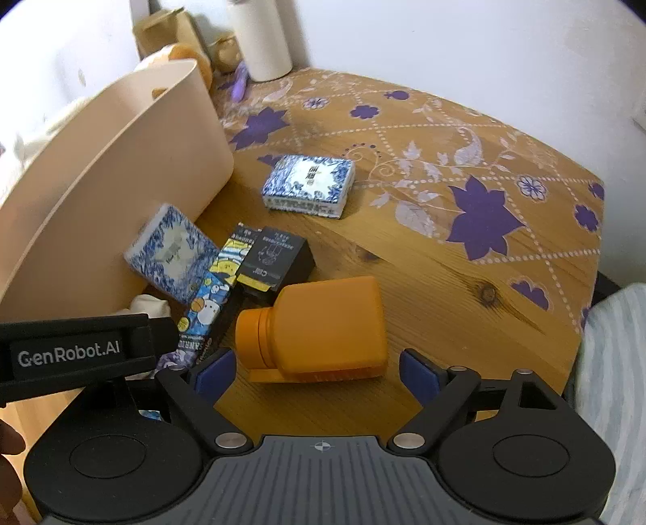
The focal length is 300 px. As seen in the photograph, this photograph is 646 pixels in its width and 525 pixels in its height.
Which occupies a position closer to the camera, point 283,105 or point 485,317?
point 485,317

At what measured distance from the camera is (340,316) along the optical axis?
0.150 meters

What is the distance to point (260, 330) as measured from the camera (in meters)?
0.156

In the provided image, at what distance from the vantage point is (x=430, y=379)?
3.89 inches

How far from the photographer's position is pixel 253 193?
25.2 cm

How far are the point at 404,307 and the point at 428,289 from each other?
0.068ft

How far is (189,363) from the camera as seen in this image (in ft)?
0.553

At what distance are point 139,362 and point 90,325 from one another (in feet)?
0.069

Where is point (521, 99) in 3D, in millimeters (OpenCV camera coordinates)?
(206, -190, 216)

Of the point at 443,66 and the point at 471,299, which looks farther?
the point at 443,66

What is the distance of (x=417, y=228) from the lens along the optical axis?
21.0cm

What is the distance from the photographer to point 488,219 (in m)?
0.203

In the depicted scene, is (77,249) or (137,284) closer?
(77,249)

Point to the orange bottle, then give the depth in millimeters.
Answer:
(323,327), 149 millimeters

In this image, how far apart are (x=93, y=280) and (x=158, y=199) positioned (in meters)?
0.073

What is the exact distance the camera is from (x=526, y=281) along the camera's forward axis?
17.8 cm

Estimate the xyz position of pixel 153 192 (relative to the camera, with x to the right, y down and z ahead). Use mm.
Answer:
(-115, -63, 178)

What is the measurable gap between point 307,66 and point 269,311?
15.38 inches
